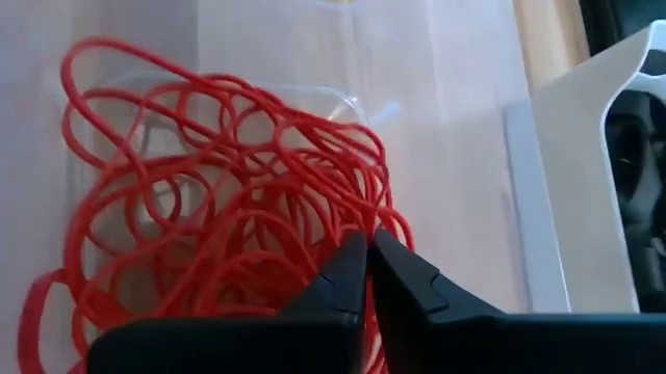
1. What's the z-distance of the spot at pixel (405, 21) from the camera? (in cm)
20.1 cm
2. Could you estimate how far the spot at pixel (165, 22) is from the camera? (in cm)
13.9 cm
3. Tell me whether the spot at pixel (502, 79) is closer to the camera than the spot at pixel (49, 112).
no
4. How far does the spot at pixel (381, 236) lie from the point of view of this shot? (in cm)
9.6 cm
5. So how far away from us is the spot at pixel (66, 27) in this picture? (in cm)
12.2 cm
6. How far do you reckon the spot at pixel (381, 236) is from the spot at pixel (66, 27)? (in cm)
13.6 cm
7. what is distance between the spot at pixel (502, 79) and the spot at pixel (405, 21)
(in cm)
8.4 cm
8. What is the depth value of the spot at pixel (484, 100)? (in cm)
22.2 cm
